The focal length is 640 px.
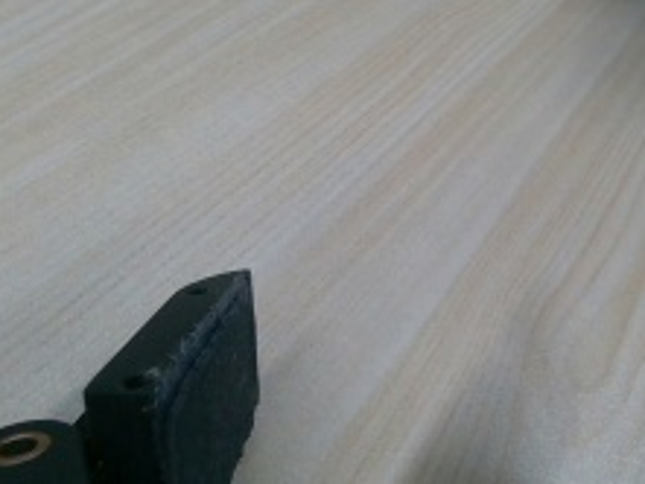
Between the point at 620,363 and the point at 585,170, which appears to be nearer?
the point at 620,363

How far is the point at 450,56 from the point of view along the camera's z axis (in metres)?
0.191

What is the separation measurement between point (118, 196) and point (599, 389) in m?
0.108

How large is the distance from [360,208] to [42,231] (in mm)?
64

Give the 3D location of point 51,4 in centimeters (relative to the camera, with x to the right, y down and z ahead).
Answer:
(-6.5, -5.7, 16.6)

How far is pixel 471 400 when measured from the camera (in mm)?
121

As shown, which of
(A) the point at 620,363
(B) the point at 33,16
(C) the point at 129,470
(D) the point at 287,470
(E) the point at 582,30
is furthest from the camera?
(E) the point at 582,30

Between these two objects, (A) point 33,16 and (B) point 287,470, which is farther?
(A) point 33,16

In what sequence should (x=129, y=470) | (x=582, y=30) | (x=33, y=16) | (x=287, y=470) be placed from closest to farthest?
(x=129, y=470), (x=287, y=470), (x=33, y=16), (x=582, y=30)

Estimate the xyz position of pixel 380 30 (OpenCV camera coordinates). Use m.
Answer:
(0.018, -0.063, 0.191)

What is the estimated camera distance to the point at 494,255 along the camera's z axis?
146 mm

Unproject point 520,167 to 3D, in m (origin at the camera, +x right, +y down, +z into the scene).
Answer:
(0.054, -0.020, 0.167)

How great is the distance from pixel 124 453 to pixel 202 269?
6.3cm

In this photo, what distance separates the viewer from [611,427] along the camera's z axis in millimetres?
124

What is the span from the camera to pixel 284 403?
11.4 cm

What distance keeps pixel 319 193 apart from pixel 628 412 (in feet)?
0.273

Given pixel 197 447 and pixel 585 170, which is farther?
pixel 585 170

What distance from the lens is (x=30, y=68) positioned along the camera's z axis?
15.1 cm

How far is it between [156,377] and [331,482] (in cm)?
5.0

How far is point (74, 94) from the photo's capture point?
149 millimetres

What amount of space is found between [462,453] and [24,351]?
7.8cm

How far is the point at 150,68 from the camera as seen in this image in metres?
0.160

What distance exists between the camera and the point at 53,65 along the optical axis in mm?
154
